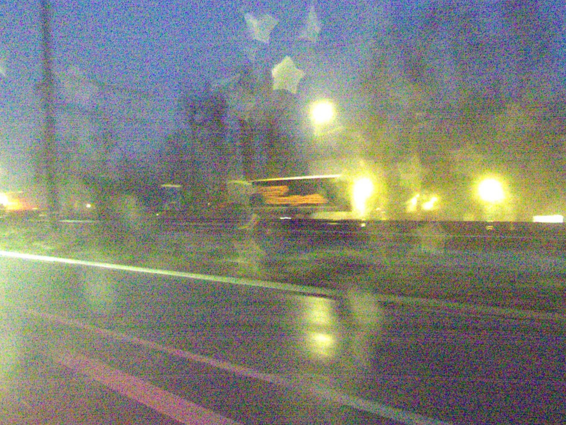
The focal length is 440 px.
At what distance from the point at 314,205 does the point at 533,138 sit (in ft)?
61.6

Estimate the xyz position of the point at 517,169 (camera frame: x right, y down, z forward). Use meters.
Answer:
(24.28, -4.31, 45.80)

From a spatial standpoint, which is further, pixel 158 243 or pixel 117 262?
pixel 158 243

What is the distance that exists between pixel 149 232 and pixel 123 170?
2382 inches

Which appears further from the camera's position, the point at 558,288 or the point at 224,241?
the point at 224,241

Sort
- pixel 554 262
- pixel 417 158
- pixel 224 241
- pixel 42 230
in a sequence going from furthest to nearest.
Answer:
pixel 417 158, pixel 42 230, pixel 224 241, pixel 554 262

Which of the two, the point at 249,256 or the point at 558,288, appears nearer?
the point at 558,288

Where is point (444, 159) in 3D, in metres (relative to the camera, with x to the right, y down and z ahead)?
(14.60, -4.61, 39.97)

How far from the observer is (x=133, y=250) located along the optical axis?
13.8 m

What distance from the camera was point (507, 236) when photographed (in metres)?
11.0

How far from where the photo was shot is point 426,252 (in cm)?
1088

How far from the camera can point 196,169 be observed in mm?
59585

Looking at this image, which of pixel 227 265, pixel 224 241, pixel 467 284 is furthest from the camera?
pixel 224 241

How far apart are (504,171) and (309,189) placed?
18.4 metres

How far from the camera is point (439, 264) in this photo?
9.06 meters

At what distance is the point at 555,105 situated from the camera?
34.8 meters

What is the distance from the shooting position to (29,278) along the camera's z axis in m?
10.0

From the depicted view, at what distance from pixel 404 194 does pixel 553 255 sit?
41.5m

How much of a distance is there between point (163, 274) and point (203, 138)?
174 feet

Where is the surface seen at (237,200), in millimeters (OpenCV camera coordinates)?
(-4361, -1122, 41832)

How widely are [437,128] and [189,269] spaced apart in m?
37.6

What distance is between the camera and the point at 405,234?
13.3m

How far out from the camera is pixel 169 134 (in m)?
63.6
